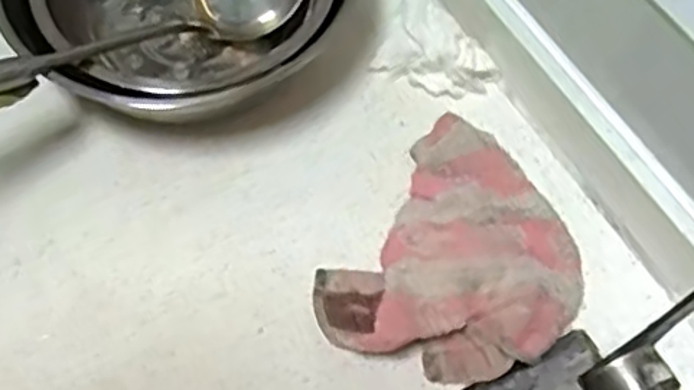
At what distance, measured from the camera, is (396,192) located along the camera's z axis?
21.70 inches

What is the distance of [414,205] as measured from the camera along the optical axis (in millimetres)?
535

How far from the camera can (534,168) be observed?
0.574 m

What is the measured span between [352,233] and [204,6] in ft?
0.688

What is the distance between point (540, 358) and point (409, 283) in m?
0.093

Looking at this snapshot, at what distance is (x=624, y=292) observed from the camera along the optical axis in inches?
21.15

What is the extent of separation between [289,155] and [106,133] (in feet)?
0.427

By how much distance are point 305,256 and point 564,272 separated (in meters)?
0.162

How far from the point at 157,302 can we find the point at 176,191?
0.260 ft

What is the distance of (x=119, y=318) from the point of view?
0.499 metres

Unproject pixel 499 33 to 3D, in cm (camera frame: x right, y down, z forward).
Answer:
(10.7, -11.5, 59.9)

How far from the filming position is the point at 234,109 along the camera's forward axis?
0.573 metres

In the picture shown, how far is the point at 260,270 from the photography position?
51.9 cm

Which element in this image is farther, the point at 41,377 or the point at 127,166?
the point at 127,166

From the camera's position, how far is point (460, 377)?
49.9 cm

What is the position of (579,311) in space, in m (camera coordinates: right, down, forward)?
(0.142, 0.072, 0.525)

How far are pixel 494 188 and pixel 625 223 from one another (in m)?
0.093

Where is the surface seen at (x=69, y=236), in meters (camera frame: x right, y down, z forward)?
(-0.182, 0.027, 0.521)

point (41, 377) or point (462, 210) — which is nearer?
point (41, 377)

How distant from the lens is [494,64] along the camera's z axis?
0.601 m

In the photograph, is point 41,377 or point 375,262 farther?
point 375,262
